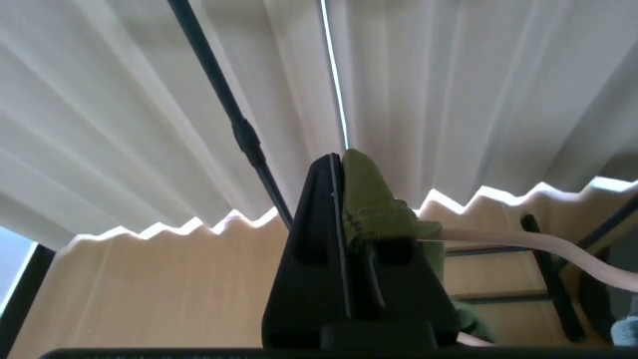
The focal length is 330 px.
What's the camera depth reading for pixel (404,100)? [meters] Answer in a sentence.

Looking through the camera, pixel (404,100) is about 0.797 meters away.

What's farther from the viewpoint: pixel (495,193) or pixel (173,96)? Answer in a sentence.

Between pixel (495,193) and pixel (173,96), the more distant from the lens is pixel (495,193).

depth from camera for pixel (221,267)
[meters] Answer in a sentence.

The scene depth at pixel (221,267) is 1.266 meters.

Estimate, in the real 3D scene, the distance from pixel (214,185) to pixel (221,267). [meters] Answer in a sentence.

The distance from pixel (214,185) to pixel (221,267) is 0.336 meters.

What distance separates pixel (75,143) from the camera? [meters] Answer in a sentence.

In camera coordinates, pixel (75,143) has a depth of 0.914 meters.

